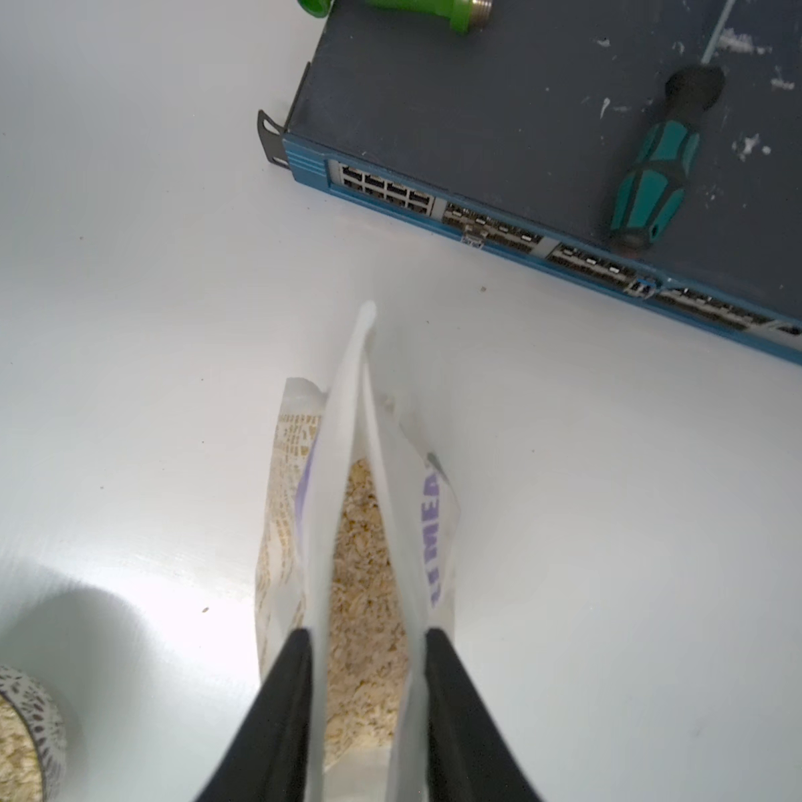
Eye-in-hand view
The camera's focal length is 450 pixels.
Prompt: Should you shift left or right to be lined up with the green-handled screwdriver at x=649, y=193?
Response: right

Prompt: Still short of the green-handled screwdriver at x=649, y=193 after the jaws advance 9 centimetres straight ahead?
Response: yes

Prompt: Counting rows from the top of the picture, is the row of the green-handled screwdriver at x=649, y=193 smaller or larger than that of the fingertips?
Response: smaller

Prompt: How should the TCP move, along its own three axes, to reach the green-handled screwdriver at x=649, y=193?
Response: right by 13.7 centimetres, up by 7.2 centimetres and forward by 17.6 centimetres

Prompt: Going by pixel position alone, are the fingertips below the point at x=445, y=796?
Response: no

